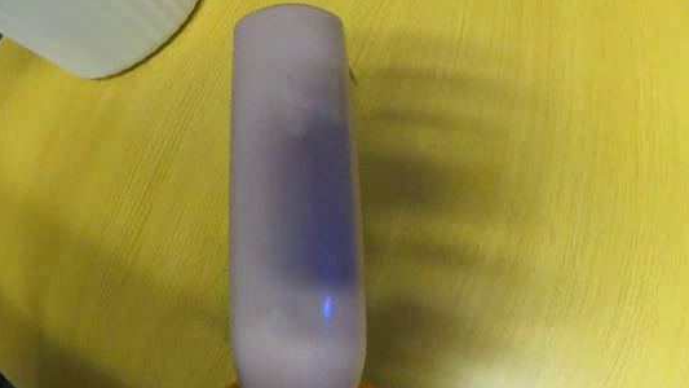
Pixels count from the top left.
point (300,326) depth from viewpoint (centimetres) ... 9
depth to point (213,369) (centimetres) ... 19
shallower of point (246,256) and point (54,45) ... point (246,256)
range point (167,312) to point (213,369) (centimetres) ... 5
more remote of point (167,312) and point (319,135) ... point (167,312)
lens-to-point (432,109) distance (centimetres) ... 21
